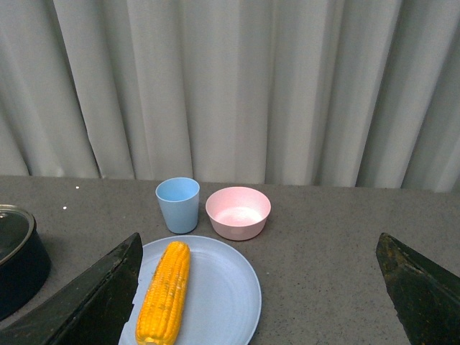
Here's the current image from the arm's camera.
Which direction and how far sideways to align the fingertips with the corn at (164,291)? Use cm. Reply in plain English.
Answer: Close to 9.2 centimeters to the left.
In the wrist cam, what up/down offset separates the end effector's pointing axis from the corn at (164,291)? Use cm. Reply in plain English.
Answer: Looks like 23.8 centimeters down.
How far must you still advance to be level with the corn at (164,291)? Use cm. Reply in plain English.
Answer: About 16.3 centimeters.
